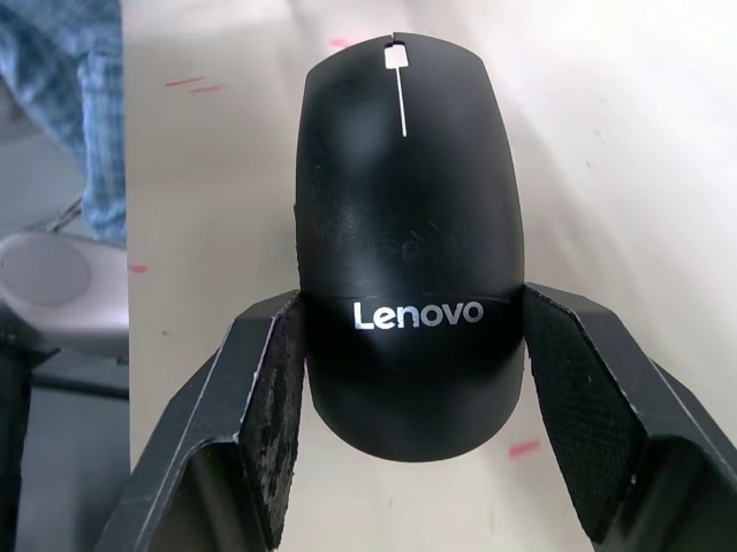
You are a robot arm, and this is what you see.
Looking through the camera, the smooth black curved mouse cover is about 9.2 centimetres away.
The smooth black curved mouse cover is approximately 5.2 centimetres in width.
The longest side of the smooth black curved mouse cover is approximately 9.8 centimetres.
